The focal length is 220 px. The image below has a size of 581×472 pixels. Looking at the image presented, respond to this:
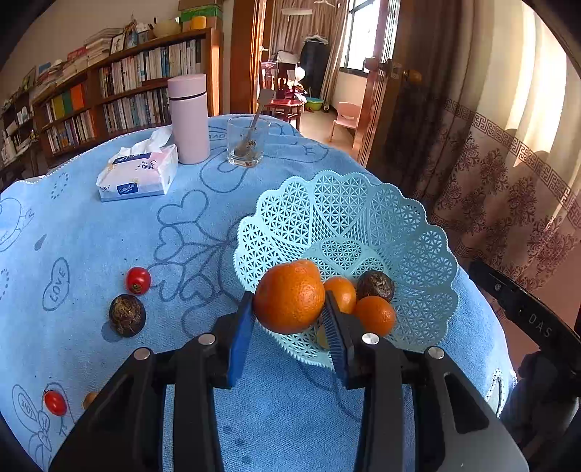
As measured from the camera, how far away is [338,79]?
3450mm

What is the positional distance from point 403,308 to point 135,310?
256mm

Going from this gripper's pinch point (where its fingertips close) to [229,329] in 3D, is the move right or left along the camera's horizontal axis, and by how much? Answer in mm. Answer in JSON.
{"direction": "left", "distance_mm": 24}

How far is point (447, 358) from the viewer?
0.188 ft

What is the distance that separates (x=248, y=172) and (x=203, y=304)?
222mm

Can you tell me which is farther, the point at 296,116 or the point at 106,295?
the point at 296,116

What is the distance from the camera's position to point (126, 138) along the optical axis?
36.5 centimetres

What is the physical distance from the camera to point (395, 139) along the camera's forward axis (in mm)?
865

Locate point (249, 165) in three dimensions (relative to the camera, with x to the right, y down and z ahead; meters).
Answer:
(-0.064, -0.122, 0.352)

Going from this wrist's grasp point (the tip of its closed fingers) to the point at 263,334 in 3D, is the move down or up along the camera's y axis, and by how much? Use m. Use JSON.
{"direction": "down", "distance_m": 0.049}

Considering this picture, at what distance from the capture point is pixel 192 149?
0.340 meters

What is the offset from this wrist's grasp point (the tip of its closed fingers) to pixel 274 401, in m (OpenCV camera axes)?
(-0.011, 0.095, 0.014)

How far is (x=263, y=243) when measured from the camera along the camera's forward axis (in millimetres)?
219

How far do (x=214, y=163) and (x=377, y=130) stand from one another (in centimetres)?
51.9

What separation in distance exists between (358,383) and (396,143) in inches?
41.64

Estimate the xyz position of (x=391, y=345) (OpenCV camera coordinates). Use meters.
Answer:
(0.039, 0.040, 0.071)

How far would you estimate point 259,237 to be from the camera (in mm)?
215

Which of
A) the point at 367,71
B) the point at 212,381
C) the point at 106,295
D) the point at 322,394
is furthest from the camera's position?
the point at 367,71

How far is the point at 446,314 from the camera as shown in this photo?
152mm

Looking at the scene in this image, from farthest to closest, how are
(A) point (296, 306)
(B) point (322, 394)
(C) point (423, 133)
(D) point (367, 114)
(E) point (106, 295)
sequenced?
(D) point (367, 114) → (C) point (423, 133) → (E) point (106, 295) → (B) point (322, 394) → (A) point (296, 306)

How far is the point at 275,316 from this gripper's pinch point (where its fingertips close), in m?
0.033

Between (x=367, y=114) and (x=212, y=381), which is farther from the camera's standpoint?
(x=367, y=114)

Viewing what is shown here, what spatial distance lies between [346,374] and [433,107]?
1.027 meters

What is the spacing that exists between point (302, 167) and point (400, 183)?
0.815 m

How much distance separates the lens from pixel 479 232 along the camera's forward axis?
52.2cm

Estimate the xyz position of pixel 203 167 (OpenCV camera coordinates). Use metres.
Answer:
(-0.143, -0.122, 0.345)

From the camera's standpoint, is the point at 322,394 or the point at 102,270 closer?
the point at 322,394
